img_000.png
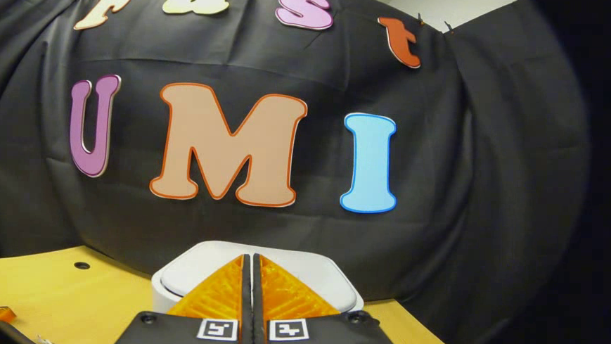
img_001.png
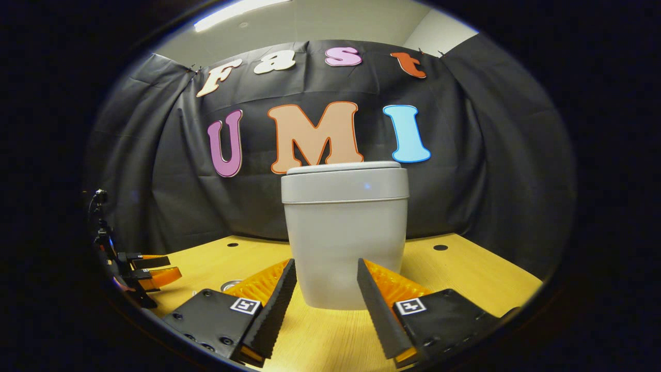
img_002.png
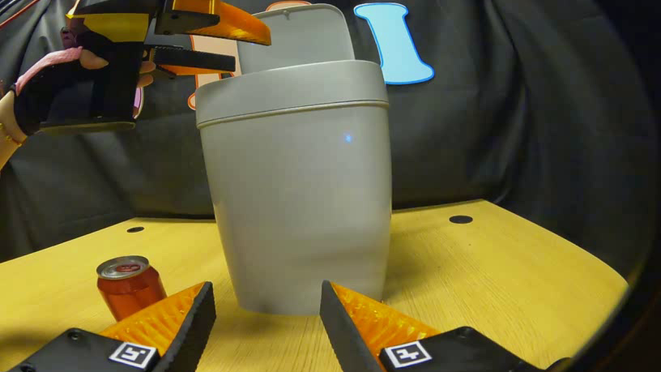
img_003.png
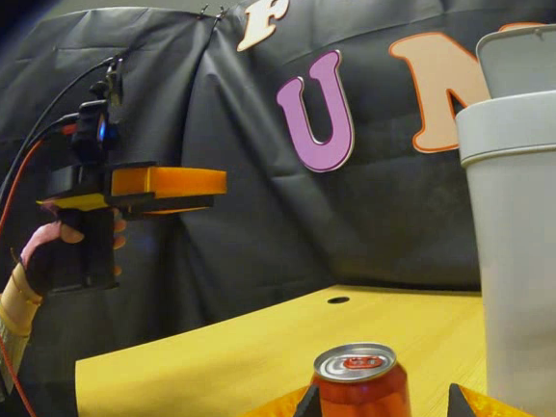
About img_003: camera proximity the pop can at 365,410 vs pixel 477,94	The pop can at 365,410
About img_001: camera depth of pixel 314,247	23 cm
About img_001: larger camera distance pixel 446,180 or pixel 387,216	Pixel 446,180
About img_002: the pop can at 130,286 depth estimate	15 cm
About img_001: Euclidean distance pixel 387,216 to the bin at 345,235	7 cm
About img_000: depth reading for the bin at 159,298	13 cm
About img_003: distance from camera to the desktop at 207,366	42 cm
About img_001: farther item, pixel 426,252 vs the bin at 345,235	Pixel 426,252
